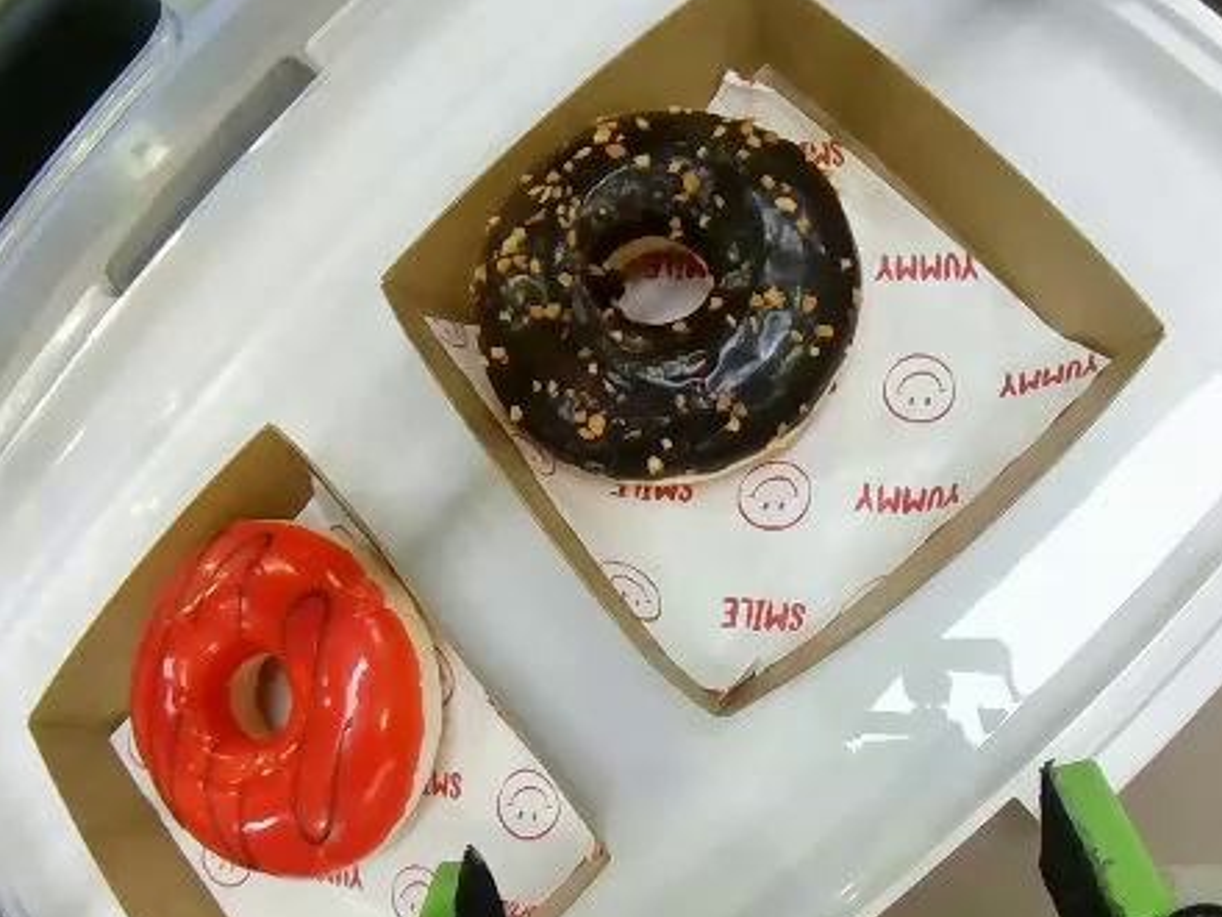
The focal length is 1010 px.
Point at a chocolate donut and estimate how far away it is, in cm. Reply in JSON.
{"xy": [684, 395], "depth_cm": 22.5}
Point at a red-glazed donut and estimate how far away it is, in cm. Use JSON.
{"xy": [304, 798], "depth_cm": 22.9}
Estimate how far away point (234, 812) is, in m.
0.232
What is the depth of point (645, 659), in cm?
24.2
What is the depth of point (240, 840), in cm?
23.3
